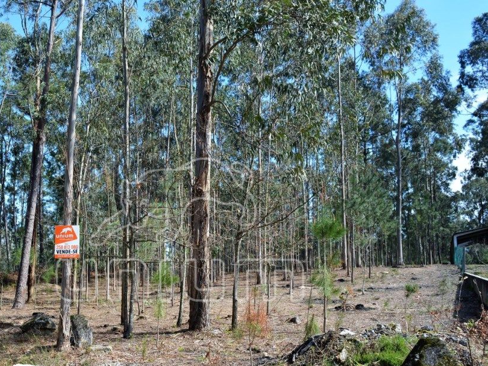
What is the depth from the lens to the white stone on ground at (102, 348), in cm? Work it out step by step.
Edge pixels: (90, 348), (112, 348)
True size across the line of sight ≈ 39.9 cm
Size in pixels = 112 − 90 = 22 px
Focal length ≈ 430 px
Depth = focal length × true size ÷ size in pixels = 430 × 39.9 ÷ 22 = 779.9 cm
